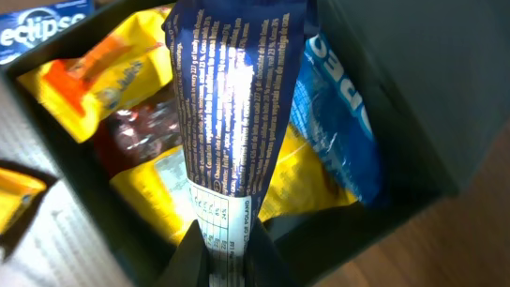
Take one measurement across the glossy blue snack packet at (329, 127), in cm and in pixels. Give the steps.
True size ≈ 4.1 cm
Endpoints: (308, 140), (364, 107)
Size in the image = √((364 - 308)² + (140 - 107)²) = 65 px
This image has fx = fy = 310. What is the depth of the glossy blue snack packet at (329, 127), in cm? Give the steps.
Distance from the camera = focal length · true size / size in the image = 310 · 4.1 / 65 = 19.6 cm
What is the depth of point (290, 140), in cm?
20.9
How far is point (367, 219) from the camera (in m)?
0.193
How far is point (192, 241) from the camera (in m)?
0.078
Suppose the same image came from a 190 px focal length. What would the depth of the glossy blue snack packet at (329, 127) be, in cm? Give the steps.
Distance from the camera = focal length · true size / size in the image = 190 · 4.1 / 65 = 12.0 cm
